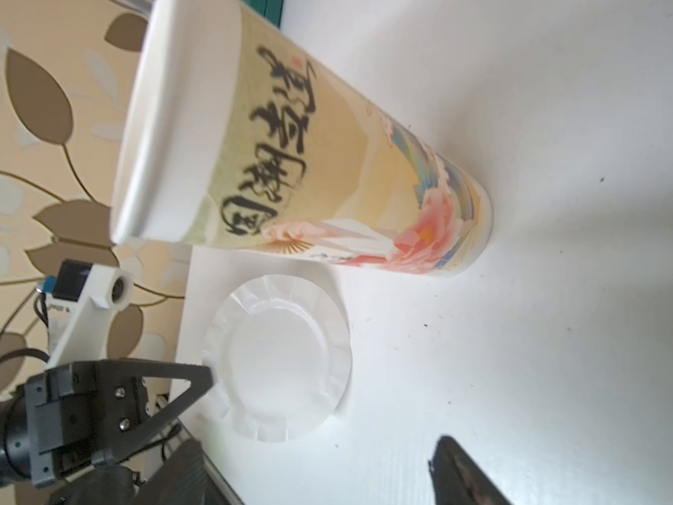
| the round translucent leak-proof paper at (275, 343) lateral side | Left |
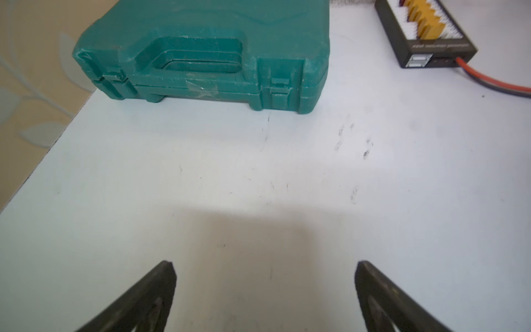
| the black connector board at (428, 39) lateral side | Right |
